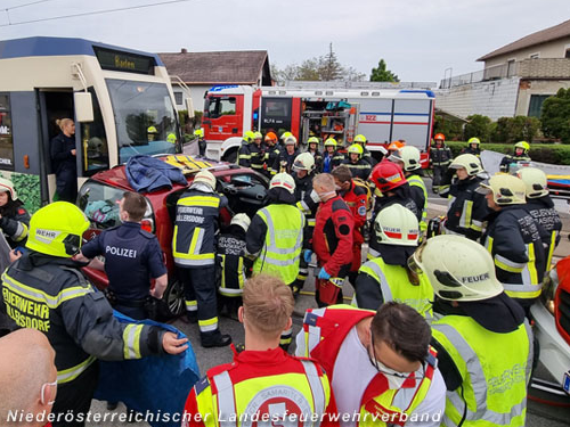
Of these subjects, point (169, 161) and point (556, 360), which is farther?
point (169, 161)

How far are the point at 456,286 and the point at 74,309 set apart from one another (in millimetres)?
1922

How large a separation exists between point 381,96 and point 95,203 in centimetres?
1261

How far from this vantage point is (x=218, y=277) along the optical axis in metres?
4.37

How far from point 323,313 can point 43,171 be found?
19.2 feet

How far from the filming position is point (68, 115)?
679 centimetres

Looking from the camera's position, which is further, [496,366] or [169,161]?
[169,161]

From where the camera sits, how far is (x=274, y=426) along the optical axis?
1406mm

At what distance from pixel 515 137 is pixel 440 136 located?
29.5ft

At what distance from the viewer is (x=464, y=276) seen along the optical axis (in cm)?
181

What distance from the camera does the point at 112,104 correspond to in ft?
18.5

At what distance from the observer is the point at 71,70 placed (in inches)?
213

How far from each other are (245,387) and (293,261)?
8.28ft

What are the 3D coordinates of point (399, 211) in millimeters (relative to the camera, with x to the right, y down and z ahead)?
(767, -19, 2676)

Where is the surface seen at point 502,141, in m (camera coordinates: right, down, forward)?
(10.73, -3.60, 19.86)

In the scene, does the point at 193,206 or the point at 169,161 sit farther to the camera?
the point at 169,161

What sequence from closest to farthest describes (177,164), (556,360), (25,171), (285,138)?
(556,360), (177,164), (25,171), (285,138)

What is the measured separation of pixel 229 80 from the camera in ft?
106

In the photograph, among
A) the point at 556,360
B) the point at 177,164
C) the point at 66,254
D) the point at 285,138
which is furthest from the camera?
the point at 285,138

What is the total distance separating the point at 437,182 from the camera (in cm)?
1160

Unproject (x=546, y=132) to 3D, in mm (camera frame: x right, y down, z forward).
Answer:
(12636, -3958, 19510)

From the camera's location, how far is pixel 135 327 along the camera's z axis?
2.07m

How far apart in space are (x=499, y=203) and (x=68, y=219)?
364 cm
